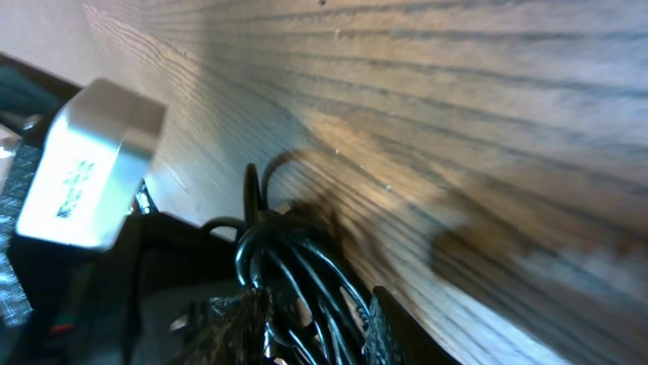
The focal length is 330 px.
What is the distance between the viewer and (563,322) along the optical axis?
0.229 ft

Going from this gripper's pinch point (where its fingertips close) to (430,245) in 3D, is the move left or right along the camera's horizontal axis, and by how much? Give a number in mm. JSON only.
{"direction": "right", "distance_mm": 32}

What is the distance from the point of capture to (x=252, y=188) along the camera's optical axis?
16.8 cm

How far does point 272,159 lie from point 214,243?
0.05 meters

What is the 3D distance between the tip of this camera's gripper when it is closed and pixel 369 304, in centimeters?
3.1

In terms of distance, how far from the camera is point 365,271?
0.13 metres

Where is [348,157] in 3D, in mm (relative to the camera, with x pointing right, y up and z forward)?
(9, 8, 111)

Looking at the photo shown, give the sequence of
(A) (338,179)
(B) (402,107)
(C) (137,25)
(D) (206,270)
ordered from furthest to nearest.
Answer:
(C) (137,25) → (D) (206,270) → (A) (338,179) → (B) (402,107)

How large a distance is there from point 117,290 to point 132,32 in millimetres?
298

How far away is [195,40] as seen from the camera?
0.621ft

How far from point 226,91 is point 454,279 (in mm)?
145

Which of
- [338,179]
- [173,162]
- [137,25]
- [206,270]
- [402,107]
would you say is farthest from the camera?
[173,162]

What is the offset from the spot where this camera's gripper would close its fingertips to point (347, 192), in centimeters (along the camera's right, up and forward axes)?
(1.0, 3.1, 2.4)

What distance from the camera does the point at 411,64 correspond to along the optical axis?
3.11 inches

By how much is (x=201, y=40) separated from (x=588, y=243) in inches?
7.46

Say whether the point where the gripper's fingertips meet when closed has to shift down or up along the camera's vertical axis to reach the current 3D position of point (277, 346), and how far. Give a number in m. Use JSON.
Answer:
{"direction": "down", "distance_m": 0.039}

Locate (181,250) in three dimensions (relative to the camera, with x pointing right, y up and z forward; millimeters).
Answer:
(-61, -30, 143)

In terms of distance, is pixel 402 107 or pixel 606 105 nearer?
pixel 606 105

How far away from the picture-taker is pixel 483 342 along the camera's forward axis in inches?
3.55

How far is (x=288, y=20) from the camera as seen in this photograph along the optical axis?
0.370 feet

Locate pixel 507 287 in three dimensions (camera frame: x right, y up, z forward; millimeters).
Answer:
(45, -25, 78)

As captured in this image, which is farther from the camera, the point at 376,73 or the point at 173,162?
the point at 173,162

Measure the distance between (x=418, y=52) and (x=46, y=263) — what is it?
0.13m

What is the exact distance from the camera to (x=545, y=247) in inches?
2.67

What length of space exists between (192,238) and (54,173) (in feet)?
0.23

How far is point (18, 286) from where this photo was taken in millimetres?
103

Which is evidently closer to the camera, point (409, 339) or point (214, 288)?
point (409, 339)
